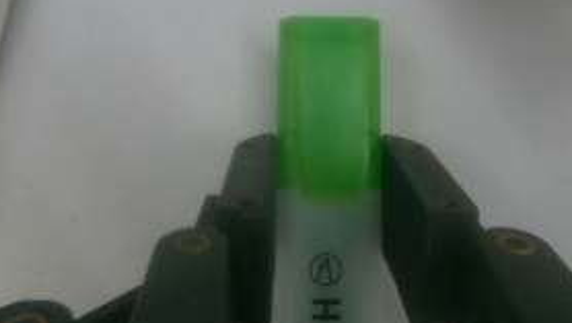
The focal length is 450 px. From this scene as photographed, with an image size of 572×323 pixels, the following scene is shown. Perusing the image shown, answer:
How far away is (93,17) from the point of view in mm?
121

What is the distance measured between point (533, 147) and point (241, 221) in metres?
0.088

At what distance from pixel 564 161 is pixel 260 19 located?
0.295 ft

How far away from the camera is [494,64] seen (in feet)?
0.393

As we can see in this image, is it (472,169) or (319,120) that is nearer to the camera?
(319,120)

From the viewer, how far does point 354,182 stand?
0.269ft

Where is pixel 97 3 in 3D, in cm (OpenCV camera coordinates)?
(-5.2, -4.4, 12.2)

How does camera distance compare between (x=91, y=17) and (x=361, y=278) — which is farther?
(x=91, y=17)

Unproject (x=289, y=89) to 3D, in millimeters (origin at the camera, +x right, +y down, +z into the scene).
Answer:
(1, -14, 84)

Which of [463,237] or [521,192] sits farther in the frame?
[521,192]

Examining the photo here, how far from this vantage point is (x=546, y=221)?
11.6 centimetres

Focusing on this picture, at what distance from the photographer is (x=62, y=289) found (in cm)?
11.6

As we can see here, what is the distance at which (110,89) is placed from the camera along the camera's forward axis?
12.0cm

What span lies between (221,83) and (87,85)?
3.6 centimetres

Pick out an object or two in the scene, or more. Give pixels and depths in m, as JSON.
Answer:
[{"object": "green-capped highlighter", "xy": [330, 112], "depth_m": 0.082}]

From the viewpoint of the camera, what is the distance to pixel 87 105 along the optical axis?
0.120 metres

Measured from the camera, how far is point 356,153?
0.082m

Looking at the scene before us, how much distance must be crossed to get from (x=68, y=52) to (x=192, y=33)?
34mm
